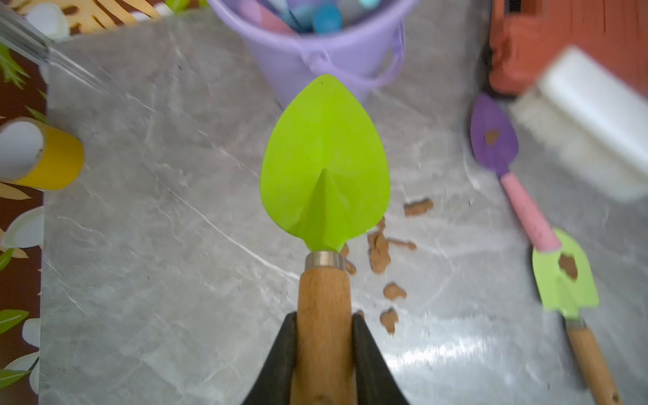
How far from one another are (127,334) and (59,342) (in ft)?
0.32

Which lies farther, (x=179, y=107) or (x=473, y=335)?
(x=179, y=107)

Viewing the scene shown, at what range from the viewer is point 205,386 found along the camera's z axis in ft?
0.98

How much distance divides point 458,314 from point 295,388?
0.30m

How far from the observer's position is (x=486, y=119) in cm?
32.8

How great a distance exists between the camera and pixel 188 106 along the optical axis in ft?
1.20

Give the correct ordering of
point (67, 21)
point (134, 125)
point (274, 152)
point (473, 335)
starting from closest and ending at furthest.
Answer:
1. point (274, 152)
2. point (473, 335)
3. point (134, 125)
4. point (67, 21)

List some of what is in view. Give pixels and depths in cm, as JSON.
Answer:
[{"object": "bucket", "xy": [307, 60], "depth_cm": 17.5}]

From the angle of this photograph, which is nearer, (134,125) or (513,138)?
(513,138)

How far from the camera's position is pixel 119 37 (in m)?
0.40

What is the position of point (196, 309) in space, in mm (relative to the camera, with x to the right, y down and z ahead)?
(-175, 143, 315)

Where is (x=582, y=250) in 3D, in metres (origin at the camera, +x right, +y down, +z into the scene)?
(0.341, 0.062, 0.297)

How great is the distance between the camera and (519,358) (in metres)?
0.29

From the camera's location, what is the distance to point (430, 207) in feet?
1.05

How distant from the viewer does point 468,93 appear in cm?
34.8

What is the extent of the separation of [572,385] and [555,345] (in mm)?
44

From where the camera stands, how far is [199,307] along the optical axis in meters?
0.32

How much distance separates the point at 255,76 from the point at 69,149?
0.976ft
